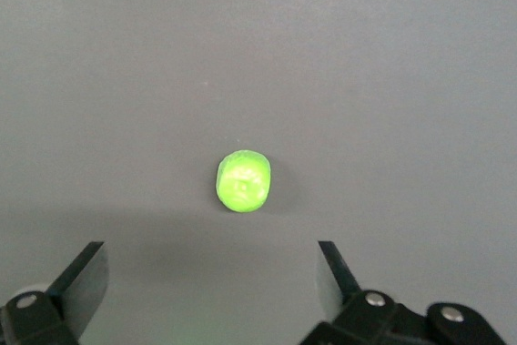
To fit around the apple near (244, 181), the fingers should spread 6.4cm.
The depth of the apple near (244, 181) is 39.9cm.
